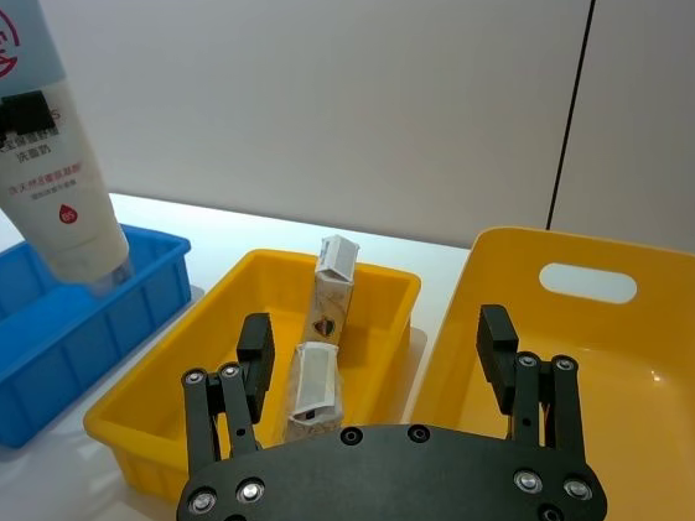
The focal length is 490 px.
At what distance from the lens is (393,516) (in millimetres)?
100

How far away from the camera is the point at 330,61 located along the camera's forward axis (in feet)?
1.89

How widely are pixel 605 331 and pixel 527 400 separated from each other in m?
0.36

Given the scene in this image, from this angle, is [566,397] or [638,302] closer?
[566,397]

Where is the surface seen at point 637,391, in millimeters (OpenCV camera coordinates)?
(253, 115, 419)

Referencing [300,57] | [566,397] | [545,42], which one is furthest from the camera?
[300,57]

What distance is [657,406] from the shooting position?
403mm

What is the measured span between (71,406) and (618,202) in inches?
23.29

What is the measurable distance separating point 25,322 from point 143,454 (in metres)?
0.31

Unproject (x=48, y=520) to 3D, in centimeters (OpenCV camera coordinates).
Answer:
(-20.7, 18.1, 34.2)

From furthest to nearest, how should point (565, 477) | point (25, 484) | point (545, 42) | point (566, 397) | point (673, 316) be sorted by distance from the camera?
point (545, 42) > point (673, 316) > point (25, 484) > point (566, 397) > point (565, 477)

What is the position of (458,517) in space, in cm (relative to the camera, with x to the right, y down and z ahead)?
(2.2, 5.1, 9.7)

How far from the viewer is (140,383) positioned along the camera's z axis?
358 millimetres

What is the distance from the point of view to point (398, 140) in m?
0.60

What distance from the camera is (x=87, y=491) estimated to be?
0.36m

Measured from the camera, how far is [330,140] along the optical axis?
2.074 feet

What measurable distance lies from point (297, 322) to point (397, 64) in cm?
31.0

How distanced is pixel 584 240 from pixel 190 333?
0.35 meters

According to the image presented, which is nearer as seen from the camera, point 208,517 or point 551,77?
point 208,517

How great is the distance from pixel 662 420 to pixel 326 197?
0.46 m

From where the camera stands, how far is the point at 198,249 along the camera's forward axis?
64.5 cm

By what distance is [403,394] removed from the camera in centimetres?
43.0

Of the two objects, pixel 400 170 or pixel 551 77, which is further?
pixel 400 170
